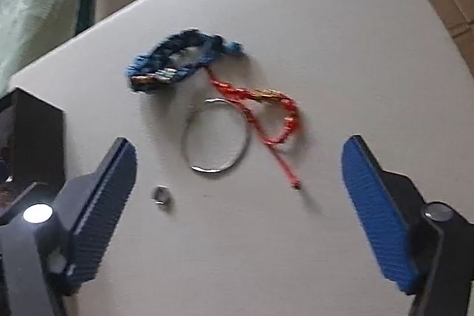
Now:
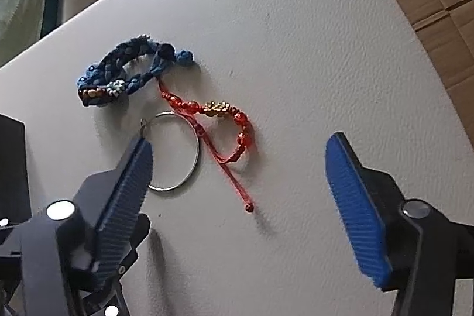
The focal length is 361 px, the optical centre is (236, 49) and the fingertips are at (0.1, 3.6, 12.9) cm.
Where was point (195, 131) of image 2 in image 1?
[244, 116]
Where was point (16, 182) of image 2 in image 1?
[55, 166]
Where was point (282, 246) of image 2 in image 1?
[326, 222]
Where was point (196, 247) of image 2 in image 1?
[241, 225]
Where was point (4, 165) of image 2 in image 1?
[42, 150]
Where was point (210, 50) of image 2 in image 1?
[259, 43]
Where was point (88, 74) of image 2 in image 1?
[136, 63]
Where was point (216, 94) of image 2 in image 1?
[264, 82]
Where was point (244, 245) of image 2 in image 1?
[290, 221]
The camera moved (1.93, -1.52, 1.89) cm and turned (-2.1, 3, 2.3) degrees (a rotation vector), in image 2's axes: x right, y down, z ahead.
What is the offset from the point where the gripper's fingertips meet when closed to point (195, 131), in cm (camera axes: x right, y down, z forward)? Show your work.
Same point in image 1: (244, 116)
Lens distortion: small
Without the rotation = (244, 116) rotated by (2.1, -3, -2.3) degrees = (228, 102)
Shift in x = 228 - 195 = 33 px
Pixels from centre = 228 - 236 = -8 px
Depth = (focal length * move right - pixels from centre * move ahead) / shift = (361 * 1.93 - (-8) * 1.89) / 33 = (696.73 - (-15.12)) / 33 = 711.85 / 33 = 21.6 cm
Right of the camera = (x - centre x) * depth / focal length = (195 - 236) * 21.6 / 361 = -2.5 cm
Down from the camera = (y - centre y) * depth / focal length = (131 - 49) * 21.6 / 361 = 4.9 cm
From the fingertips = (right, down, depth) - fingertips = (-2.5, 4.9, 21.6) - (0.1, 3.6, 12.9) = (-2.6, 1.3, 8.7) cm
If I closed now, would that point be between the fingertips? no
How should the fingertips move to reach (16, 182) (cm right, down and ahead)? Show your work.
Same point in image 1: (55, 166)
Lens distortion: too large to triangulate
Estimated depth: about 25.2 cm
Right of the camera: about -18.9 cm
Down from the camera: about 11.4 cm
From the fingertips = (right, down, depth) - fingertips = (-18.9, 11.4, 25.2) - (0.1, 3.6, 12.9) = (-19.0, 7.8, 12.3) cm
If I closed now, would that point be between the fingertips? no
